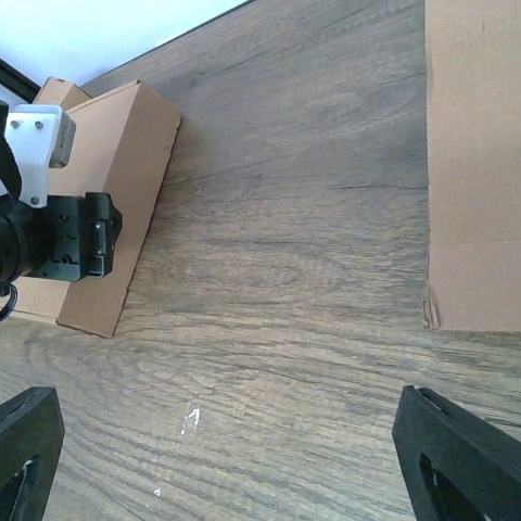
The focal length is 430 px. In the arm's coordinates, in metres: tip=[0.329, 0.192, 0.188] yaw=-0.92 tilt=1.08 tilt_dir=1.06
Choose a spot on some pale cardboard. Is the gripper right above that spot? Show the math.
Pale cardboard: pixel (499, 62)
Going straight down, the gripper lands at: (432, 458)
Offset right in the image ~ 0.093 m
Offset up in the image ~ 0.218 m
Image right, in the arm's axes = (cos(yaw), sin(yaw)) = (cos(-0.92), sin(-0.92)) = (0.606, -0.796)
Image up, in the arm's axes = (-sin(yaw), cos(yaw)) = (0.796, 0.606)
Move = offset right * image right + offset up * image up = 0.093 * (0.606, -0.796) + 0.218 * (0.796, 0.606) = (0.230, 0.058) m
Target = tip + move = (0.329, 0.192) + (0.230, 0.058) = (0.559, 0.250) m
Length of the move = sqrt(0.230**2 + 0.058**2) = 0.237 m
Lined up (within 0.02 m)? 0.237 >= 0.02, so no
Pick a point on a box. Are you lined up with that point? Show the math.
Box: pixel (126, 125)
Going straight down, the gripper lands at: (432, 458)
Offset right in the image ~ -0.206 m
Offset up in the image ~ 0.309 m
Image right, in the arm's axes = (cos(yaw), sin(yaw)) = (cos(-0.92), sin(-0.92)) = (0.606, -0.796)
Image up, in the arm's axes = (-sin(yaw), cos(yaw)) = (0.796, 0.606)
Move = offset right * image right + offset up * image up = -0.206 * (0.606, -0.796) + 0.309 * (0.796, 0.606) = (0.121, 0.351) m
Target = tip + move = (0.329, 0.192) + (0.121, 0.351) = (0.450, 0.543) m
Length of the move = sqrt(0.121**2 + 0.351**2) = 0.371 m
Lined up (within 0.02 m)? 0.371 >= 0.02, so no
